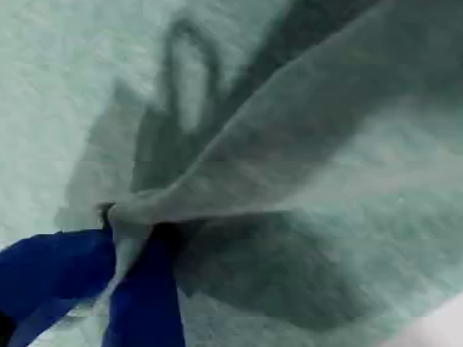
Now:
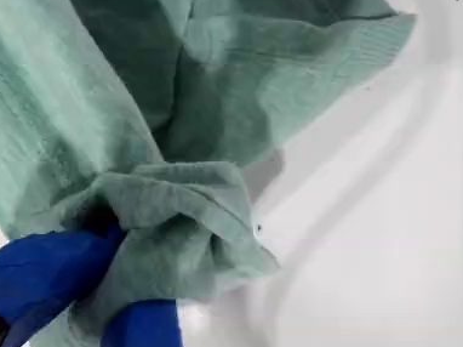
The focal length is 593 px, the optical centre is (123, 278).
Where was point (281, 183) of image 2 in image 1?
out of view
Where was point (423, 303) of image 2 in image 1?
out of view
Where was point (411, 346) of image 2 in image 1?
out of view
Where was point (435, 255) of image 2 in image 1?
out of view
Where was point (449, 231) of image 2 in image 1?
out of view
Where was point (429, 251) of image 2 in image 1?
out of view
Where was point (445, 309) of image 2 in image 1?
out of view
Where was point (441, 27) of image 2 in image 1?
out of view
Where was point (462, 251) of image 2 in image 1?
out of view
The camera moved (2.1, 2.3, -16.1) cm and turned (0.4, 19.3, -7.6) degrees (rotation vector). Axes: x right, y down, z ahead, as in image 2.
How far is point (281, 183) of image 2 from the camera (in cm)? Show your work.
Match in image 1: out of view, so can't triangulate
Depth by eye ≈ 24.0 cm
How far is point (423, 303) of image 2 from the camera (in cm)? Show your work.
Match in image 1: out of view, so can't triangulate
Depth by eye ≈ 23.7 cm
